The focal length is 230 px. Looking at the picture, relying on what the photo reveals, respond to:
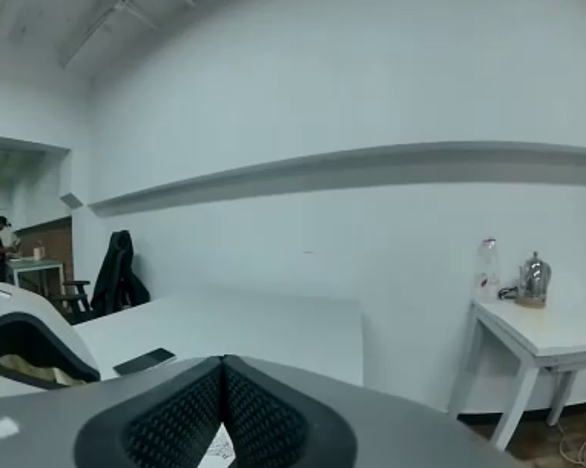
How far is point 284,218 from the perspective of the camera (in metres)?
1.330

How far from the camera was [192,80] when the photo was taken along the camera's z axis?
1.342 metres

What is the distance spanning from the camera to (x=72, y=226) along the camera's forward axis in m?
1.832

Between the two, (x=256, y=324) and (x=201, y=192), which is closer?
(x=256, y=324)

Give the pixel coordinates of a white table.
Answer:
(559,316)

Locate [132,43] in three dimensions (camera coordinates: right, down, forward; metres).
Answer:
(-1.431, -1.953, 1.565)

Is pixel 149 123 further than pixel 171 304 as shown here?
Yes

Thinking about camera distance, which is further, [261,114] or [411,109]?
[261,114]

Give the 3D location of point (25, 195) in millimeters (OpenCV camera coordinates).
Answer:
(-5289, -907, 2691)

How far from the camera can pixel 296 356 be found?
0.604 m

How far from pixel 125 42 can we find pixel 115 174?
1.389 meters

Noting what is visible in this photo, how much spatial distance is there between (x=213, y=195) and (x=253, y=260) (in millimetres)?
512

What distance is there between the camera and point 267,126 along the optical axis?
1195 mm

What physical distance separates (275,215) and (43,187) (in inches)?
156.44

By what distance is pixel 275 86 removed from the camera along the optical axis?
1.179 m

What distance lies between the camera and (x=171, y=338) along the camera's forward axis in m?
0.630

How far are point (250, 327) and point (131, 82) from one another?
89.81 inches

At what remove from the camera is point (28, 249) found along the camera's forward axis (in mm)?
2814
